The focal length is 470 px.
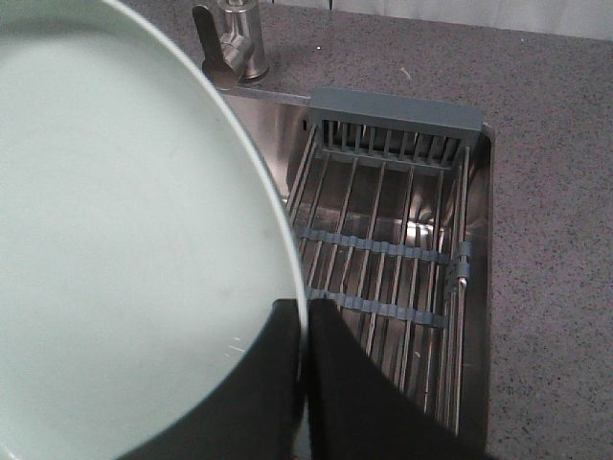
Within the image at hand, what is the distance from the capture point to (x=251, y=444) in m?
0.060

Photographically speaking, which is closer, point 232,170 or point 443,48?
point 232,170

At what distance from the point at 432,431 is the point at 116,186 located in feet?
0.392

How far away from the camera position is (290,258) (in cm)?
12.0

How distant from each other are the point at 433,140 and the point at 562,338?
0.244 metres

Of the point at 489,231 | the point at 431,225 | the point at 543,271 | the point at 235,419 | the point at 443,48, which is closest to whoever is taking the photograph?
the point at 235,419

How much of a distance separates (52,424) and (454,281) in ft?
1.126

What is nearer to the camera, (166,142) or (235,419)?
(235,419)

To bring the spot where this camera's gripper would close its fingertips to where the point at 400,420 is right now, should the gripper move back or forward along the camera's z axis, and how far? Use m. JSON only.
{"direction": "back", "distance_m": 0.052}

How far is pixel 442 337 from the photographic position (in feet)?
1.421

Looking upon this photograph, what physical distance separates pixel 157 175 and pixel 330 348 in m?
0.082

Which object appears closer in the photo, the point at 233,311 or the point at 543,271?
the point at 233,311

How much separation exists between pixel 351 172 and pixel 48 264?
433 millimetres

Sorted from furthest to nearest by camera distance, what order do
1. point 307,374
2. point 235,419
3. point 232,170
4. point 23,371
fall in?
point 23,371
point 232,170
point 307,374
point 235,419

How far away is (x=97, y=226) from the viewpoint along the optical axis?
0.501 ft

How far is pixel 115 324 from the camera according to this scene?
0.155 metres

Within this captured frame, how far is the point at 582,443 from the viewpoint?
32.4 cm

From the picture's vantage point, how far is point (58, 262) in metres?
0.158

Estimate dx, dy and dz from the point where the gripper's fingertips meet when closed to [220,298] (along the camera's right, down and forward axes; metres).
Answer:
(-0.026, -0.004, 0.023)

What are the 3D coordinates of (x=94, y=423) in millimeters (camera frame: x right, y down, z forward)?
(-69, 69, 157)

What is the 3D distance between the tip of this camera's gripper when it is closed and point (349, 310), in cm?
36.2

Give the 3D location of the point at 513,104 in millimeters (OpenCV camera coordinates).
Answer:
(229, -119, 522)

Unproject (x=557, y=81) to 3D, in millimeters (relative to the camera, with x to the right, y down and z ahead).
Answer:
(287, -149, 540)

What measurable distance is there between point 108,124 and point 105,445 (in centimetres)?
10.4

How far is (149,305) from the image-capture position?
0.151 metres

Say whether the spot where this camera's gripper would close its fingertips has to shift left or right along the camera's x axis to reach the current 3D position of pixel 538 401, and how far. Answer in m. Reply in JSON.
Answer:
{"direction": "right", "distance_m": 0.168}

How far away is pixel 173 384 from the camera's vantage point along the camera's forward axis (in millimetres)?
150
